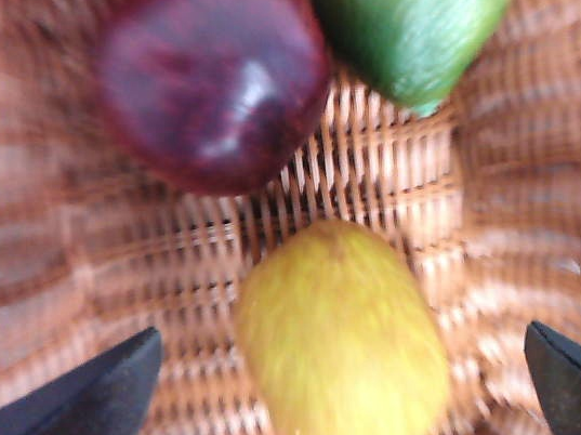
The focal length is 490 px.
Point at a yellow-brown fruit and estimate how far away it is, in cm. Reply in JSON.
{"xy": [342, 344], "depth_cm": 12.5}
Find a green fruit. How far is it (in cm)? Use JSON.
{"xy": [414, 20], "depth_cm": 12.1}
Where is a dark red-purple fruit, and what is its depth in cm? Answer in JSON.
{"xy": [212, 74], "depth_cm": 10.5}
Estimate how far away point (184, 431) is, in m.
0.172
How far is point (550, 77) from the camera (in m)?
0.136
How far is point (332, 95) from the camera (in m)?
0.166
